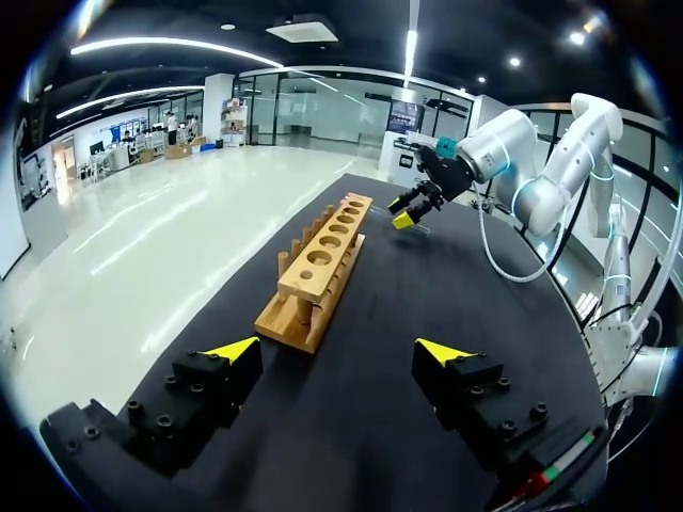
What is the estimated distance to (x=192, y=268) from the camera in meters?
1.45

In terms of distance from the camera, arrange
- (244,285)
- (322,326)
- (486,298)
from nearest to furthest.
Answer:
(322,326) → (244,285) → (486,298)

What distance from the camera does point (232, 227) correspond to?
2016mm

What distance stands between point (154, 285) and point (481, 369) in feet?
6.18

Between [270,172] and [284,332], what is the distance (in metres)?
3.92

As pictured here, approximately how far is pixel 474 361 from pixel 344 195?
1.980ft

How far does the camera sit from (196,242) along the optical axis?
1.74 m

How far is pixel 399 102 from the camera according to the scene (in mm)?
4351

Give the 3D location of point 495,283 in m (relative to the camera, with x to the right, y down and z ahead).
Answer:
(0.287, 0.044, 0.363)

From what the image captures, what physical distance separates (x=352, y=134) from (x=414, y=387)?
243.68 inches

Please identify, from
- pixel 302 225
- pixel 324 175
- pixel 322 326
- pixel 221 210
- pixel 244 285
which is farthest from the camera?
pixel 324 175

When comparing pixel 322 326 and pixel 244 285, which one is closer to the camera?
pixel 322 326

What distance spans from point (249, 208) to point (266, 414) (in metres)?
2.61

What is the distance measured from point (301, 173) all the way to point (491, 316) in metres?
3.85

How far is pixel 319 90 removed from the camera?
4672 mm

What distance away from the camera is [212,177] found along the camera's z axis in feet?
10.71

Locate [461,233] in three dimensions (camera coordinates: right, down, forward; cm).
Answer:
(30.5, -7.3, 54.0)

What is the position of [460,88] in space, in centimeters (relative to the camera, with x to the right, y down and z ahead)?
(276.4, -419.9, 372.7)

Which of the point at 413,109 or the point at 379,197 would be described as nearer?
the point at 379,197

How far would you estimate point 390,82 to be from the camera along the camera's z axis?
4282 mm

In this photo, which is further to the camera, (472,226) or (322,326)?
(472,226)

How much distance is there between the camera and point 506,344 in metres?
0.24

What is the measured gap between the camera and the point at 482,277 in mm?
374
